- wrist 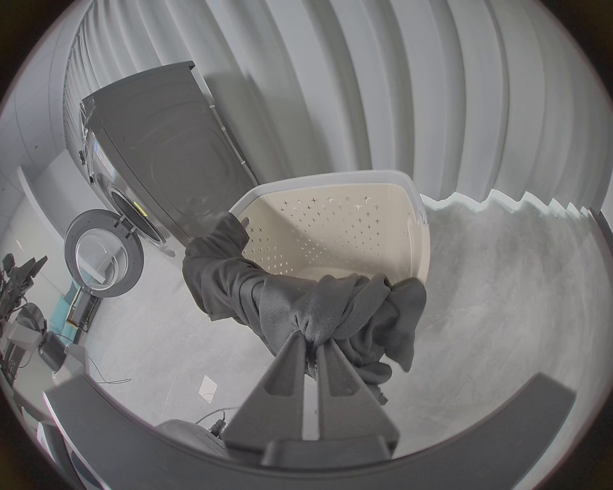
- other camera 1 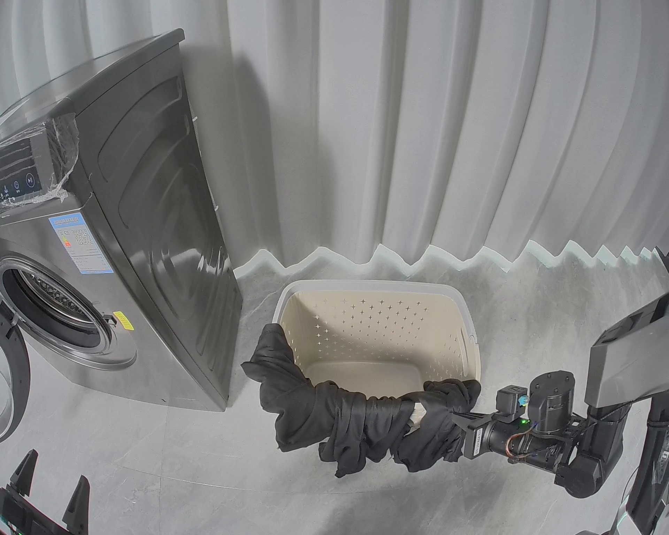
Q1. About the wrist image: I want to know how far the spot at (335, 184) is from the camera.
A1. approx. 34.0cm

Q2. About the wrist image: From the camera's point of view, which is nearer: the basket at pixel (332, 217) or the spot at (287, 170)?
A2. the basket at pixel (332, 217)

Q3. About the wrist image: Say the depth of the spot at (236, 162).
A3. approx. 58.4cm

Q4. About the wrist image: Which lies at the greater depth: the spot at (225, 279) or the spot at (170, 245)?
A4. the spot at (170, 245)

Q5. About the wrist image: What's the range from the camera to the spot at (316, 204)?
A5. approx. 39.5cm

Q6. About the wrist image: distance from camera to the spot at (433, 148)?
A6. approx. 47.5cm

